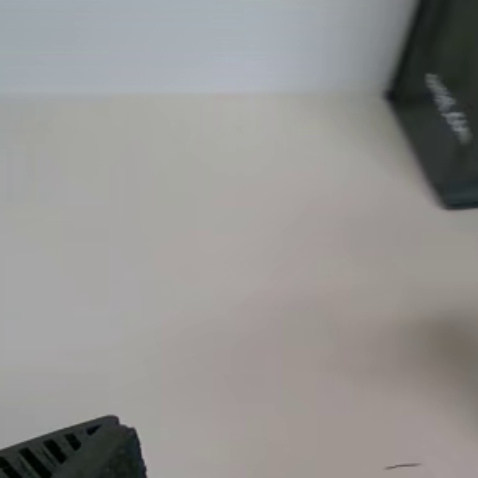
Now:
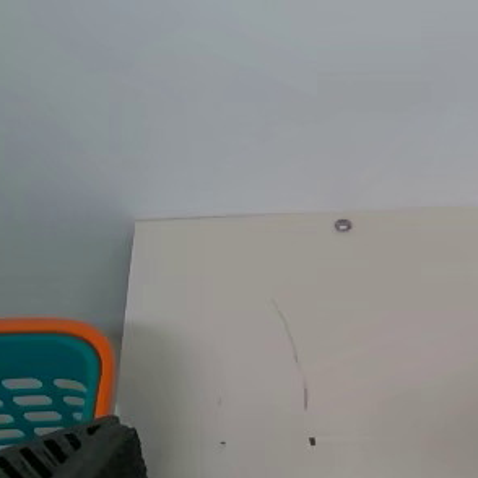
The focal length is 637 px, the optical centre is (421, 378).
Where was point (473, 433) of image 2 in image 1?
[145, 383]
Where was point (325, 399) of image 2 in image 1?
out of view
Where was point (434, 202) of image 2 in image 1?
[90, 88]
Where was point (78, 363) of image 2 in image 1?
out of view
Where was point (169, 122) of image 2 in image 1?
out of view
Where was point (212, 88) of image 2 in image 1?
out of view
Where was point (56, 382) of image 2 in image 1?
out of view
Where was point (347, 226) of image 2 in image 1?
out of view
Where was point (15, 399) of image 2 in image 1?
out of view
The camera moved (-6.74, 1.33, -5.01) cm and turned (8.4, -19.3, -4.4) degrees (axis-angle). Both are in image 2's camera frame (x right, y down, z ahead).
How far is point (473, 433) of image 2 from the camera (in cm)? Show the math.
Match in image 1: (145, 383)
Lens distortion: small
With the camera's turn undone = (145, 383) rotated by (-8.4, 19.3, 4.4) degrees = (371, 462)
Disparity in x = 371 - 473 = -102 px
Pixels from centre = 371 - 421 = -50 px
Depth = (focal length * move right - pixels from centre * move ahead) / disparity = (637 * (-6.74) - (-50) * (-5.01)) / (-102) = (-4293.38 - 250.5) / (-102) = -4543.88 / (-102) = 44.5 cm
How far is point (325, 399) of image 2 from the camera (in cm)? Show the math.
Match in image 1: out of view, so can't triangulate
Depth ~ 44.1 cm
